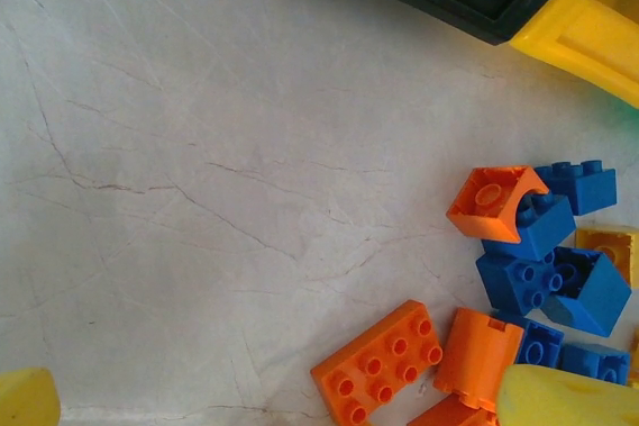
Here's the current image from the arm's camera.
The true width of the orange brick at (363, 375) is 3.2 cm.
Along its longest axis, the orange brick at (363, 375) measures 6.2 cm.
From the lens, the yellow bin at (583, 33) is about 19.2 cm away.
